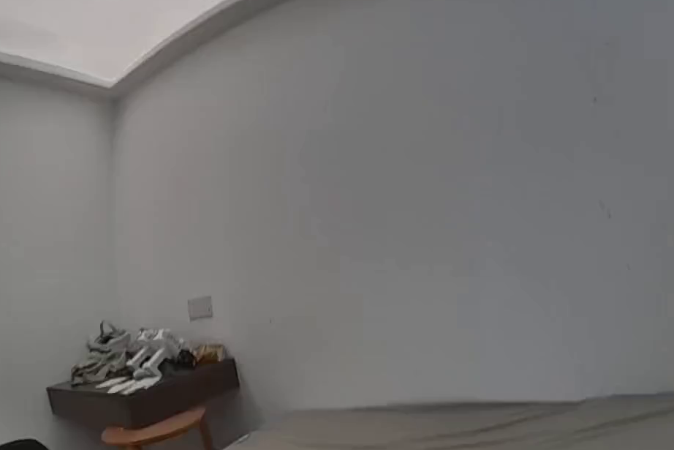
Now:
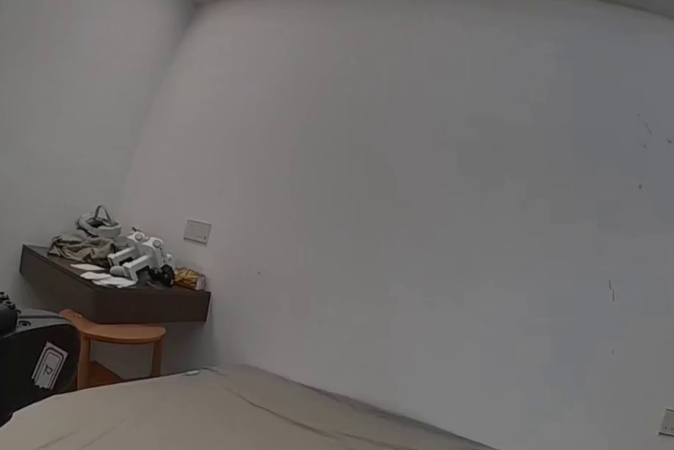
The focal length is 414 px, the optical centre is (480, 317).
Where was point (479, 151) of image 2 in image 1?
[429, 126]
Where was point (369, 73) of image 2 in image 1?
[298, 97]
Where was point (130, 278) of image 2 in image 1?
[154, 375]
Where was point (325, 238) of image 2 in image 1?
[318, 265]
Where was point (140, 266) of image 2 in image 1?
[160, 360]
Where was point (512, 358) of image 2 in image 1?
[535, 310]
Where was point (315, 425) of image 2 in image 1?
[372, 442]
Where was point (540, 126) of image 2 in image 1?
[477, 80]
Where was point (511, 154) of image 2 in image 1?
[460, 118]
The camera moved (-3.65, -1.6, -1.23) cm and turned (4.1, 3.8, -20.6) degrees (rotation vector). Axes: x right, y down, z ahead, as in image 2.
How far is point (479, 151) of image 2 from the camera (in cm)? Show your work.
Match in image 1: (429, 126)
Lens distortion: too large to triangulate
Depth by eye ≈ 144.4 cm
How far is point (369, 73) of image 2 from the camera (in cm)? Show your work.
Match in image 1: (298, 97)
Lens distortion: too large to triangulate
Depth by eye ≈ 150.4 cm
